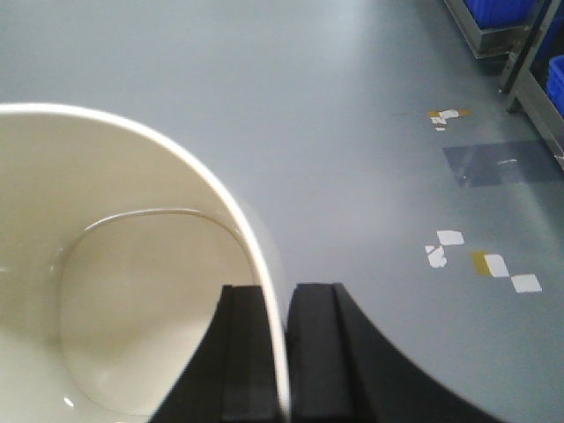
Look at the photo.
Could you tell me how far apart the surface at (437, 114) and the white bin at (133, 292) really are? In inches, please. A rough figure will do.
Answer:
62 inches.
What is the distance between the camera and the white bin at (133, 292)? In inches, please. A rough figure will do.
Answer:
8 inches.
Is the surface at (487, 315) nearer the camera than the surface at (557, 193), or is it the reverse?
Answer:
The surface at (487, 315).
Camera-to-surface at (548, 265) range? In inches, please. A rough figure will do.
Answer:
46 inches.
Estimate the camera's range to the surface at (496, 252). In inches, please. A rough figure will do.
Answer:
48 inches.
